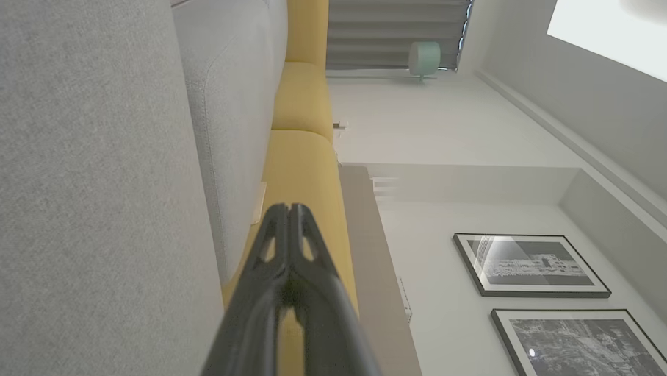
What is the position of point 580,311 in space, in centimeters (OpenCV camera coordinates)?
(109.7, 55.2, 172.0)

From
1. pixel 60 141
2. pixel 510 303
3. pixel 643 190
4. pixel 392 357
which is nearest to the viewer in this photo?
pixel 60 141

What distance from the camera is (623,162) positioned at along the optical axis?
232.9cm

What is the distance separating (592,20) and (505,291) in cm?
198.4

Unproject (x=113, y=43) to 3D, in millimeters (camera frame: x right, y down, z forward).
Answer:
(-140, -92, 210)

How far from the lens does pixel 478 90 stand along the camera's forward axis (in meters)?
3.49

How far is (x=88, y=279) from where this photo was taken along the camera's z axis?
0.19 meters

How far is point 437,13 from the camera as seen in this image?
3.65 metres

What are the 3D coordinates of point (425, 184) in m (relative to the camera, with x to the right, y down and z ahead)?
(0.558, -0.024, 2.300)

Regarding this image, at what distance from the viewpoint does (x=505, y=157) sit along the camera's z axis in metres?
2.37

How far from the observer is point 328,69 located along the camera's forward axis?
12.582 feet

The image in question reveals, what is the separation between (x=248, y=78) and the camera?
88.5 cm

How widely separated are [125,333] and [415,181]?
2153 mm

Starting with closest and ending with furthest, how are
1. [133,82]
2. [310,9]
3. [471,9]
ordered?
1. [133,82]
2. [310,9]
3. [471,9]

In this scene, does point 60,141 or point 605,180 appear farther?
point 605,180

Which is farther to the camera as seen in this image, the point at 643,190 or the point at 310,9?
the point at 310,9

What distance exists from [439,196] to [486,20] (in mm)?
2323

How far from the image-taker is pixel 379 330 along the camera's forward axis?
4.008 feet

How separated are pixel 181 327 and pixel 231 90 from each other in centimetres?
50.0

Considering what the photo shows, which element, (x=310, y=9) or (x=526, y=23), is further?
(x=526, y=23)

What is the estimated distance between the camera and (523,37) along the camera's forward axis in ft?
10.83

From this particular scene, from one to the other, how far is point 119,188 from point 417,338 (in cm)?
153.3

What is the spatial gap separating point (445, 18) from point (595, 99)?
67.01 inches
